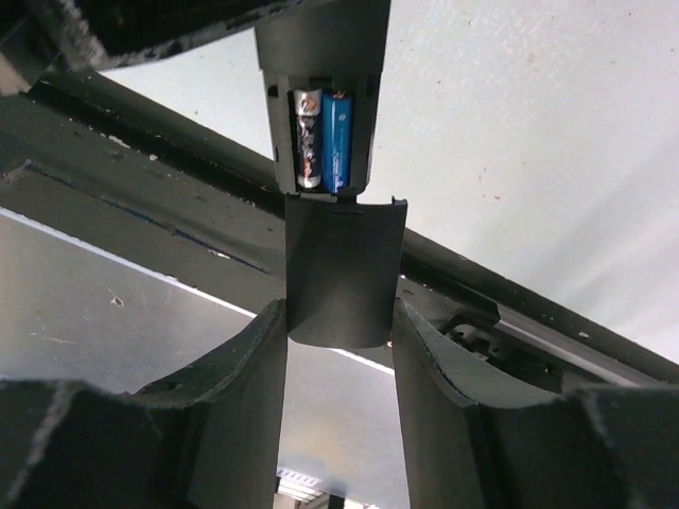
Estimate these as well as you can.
Question: Need depth of the surface at column 383, row 409 from the camera. Answer in metres.
Answer: 0.501 m

Question: Tell me the distance between the surface at column 383, row 409 and the surface at column 49, row 82. Answer in metres.
Answer: 0.450 m

Question: ok so the surface at column 338, row 237 and the surface at column 462, row 205, which one is further away from the camera in this shot
Answer: the surface at column 462, row 205

Question: How much distance separates the camera from the surface at column 295, row 250? Answer in metres.
Answer: 0.130 m

Question: What distance is the surface at column 59, row 54 from the camera at? Answer in metres.
Answer: 0.096 m

Question: Give me the range from the camera to the surface at column 49, row 82. Answer in metres.
Answer: 0.278 m

Question: Please report the distance between the lens and the surface at column 245, row 363. Answer in metres.
Answer: 0.086 m

Question: How far apart are the surface at column 462, row 205 and the surface at column 59, row 54 in real space, point to point? Answer in metres.
Answer: 0.250 m

